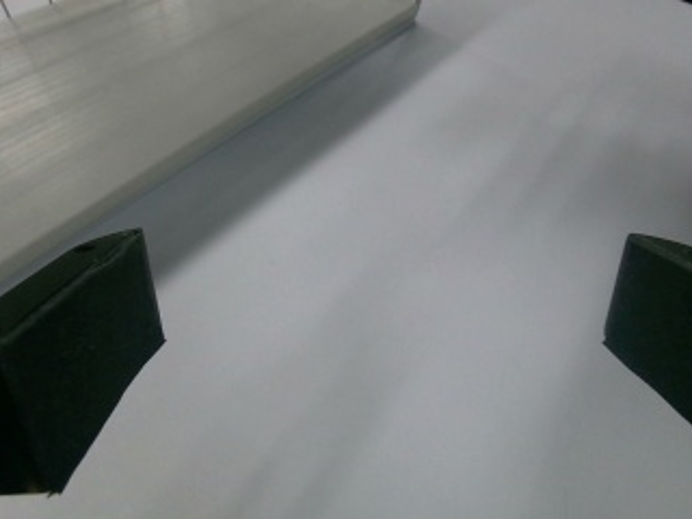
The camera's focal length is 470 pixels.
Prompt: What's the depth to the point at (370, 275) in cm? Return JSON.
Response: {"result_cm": 21.6}

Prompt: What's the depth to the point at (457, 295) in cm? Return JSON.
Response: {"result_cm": 21.5}

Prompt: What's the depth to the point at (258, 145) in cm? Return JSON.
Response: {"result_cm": 25.8}

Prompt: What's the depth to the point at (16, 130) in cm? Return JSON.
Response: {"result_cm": 22.3}

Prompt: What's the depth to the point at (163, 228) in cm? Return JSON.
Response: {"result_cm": 21.9}

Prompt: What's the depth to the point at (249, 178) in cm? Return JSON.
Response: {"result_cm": 24.3}

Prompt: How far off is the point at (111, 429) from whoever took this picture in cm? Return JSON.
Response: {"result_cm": 16.6}

